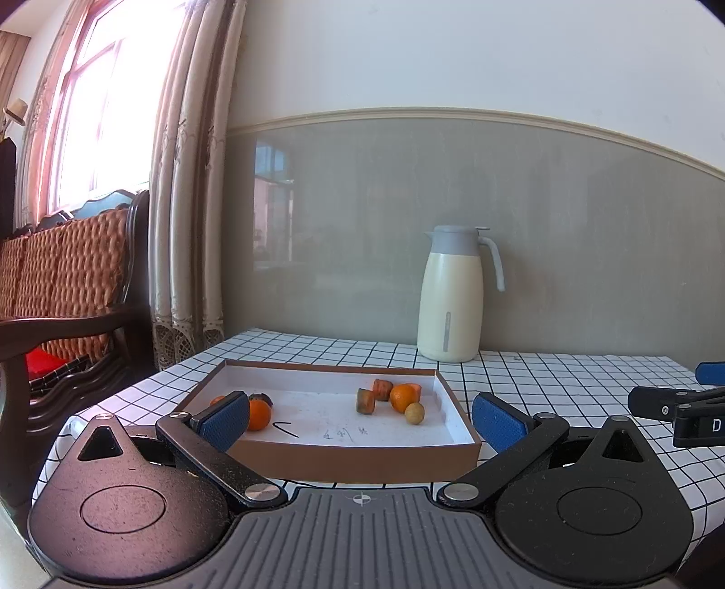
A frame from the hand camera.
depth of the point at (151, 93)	37.9 inches.
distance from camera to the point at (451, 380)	22.9 inches.
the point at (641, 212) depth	24.4 inches.
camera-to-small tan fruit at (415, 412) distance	16.6 inches.
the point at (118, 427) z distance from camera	3.0 inches.
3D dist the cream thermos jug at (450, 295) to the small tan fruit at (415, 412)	11.7 inches.
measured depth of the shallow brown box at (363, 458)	11.9 inches.
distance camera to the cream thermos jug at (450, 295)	25.5 inches.
